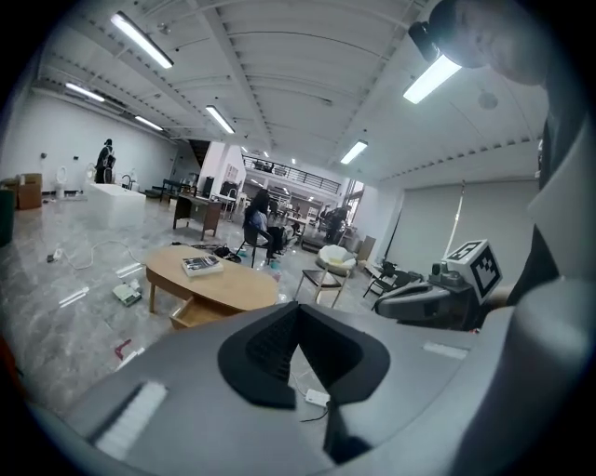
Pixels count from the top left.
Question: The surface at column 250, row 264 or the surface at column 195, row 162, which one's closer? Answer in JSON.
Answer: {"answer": "surface at column 250, row 264"}

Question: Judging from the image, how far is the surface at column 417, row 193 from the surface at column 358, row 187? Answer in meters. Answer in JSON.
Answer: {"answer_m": 2.57}

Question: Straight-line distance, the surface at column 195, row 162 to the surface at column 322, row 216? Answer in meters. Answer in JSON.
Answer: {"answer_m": 5.99}

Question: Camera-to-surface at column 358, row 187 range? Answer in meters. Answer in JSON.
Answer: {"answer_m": 5.21}

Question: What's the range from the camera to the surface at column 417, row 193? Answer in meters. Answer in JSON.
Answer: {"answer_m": 2.87}

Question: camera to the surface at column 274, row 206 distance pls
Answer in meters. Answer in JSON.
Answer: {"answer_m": 5.01}

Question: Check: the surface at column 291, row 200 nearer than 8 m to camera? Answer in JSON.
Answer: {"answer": true}

